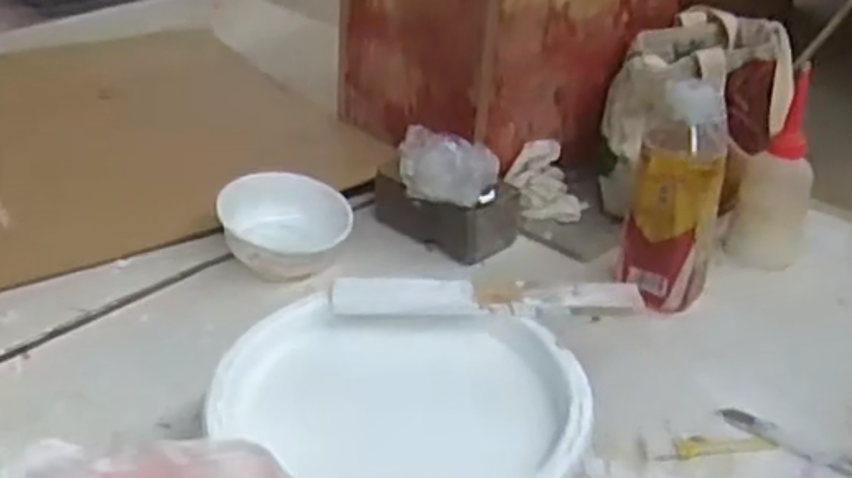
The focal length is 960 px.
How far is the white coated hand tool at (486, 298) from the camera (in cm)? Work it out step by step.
Opposite edges: (328, 298), (643, 298)
Actual size across the view ~ 20.8 cm
Size in pixels = 643 - 328 = 315 px
Distance = focal length * actual size / size in pixels = 960 * 20.8 / 315 = 63.4 cm
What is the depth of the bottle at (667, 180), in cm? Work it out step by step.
Opposite edges: (696, 79), (654, 311)
Actual size across the view ~ 18.9 cm
Size in pixels = sqrt((696 - 654)**2 + (311 - 79)**2) = 236 px
Distance = focal length * actual size / size in pixels = 960 * 18.9 / 236 = 76.9 cm
